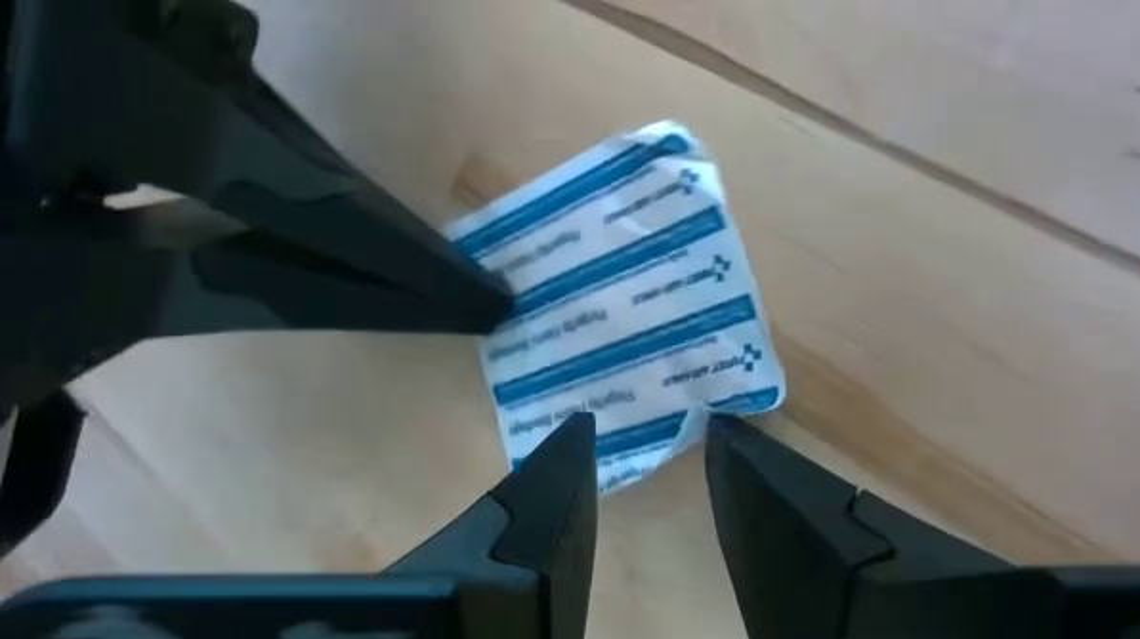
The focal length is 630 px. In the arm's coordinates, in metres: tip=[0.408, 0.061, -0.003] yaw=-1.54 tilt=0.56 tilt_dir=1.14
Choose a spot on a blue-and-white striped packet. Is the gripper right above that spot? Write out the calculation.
Blue-and-white striped packet: at (612, 308)
Where the gripper would land: (678, 443)
Gap right in the picture ≈ -0.014 m
Gap up in the picture ≈ 0.023 m
Picture right, in the arm's axes = (cos(yaw), sin(yaw)) = (cos(-1.54), sin(-1.54)) = (0.031, -1.000)
Picture up, in the arm's axes = (-sin(yaw), cos(yaw)) = (1.000, 0.031)
Move = gap right * picture right + gap up * picture up = -0.014 * (0.031, -1.000) + 0.023 * (1.000, 0.031) = (0.023, 0.015) m
Goal = tip + move = (0.408, 0.061) + (0.023, 0.015) = (0.431, 0.076) m
Distance to move = sqrt(0.023^2 + 0.015^2) = 0.027 m
Lined up (within 0.02 m)? 0.027 >= 0.02, so no
